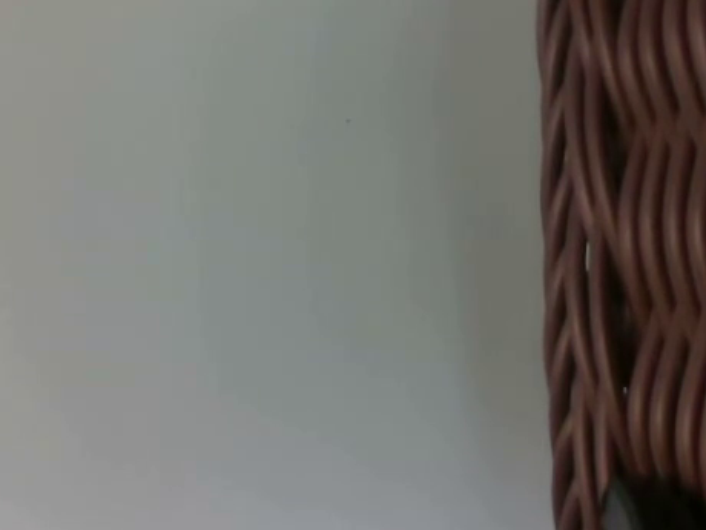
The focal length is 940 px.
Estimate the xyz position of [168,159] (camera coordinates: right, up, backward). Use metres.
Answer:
(-0.053, 0.030, -0.271)

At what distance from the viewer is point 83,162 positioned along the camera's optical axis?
0.261 metres

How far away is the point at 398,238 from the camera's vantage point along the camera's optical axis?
0.300 metres

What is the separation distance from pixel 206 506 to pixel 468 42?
0.170 m

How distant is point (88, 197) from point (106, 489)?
8.1 centimetres

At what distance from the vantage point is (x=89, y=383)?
0.258 meters

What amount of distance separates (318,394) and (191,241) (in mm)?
60

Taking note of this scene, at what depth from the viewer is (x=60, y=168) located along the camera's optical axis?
258 millimetres

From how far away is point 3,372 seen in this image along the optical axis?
25.0cm

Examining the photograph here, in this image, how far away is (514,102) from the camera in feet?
1.050

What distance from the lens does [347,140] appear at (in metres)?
0.294

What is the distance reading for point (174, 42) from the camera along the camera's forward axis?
0.897 feet

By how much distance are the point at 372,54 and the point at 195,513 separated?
0.150 m

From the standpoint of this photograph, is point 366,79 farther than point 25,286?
Yes

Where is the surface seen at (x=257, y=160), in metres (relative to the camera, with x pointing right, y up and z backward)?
(-0.029, 0.031, -0.282)

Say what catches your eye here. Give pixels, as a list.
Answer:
- woven wall [677, 205]

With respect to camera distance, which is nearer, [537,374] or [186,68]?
[186,68]
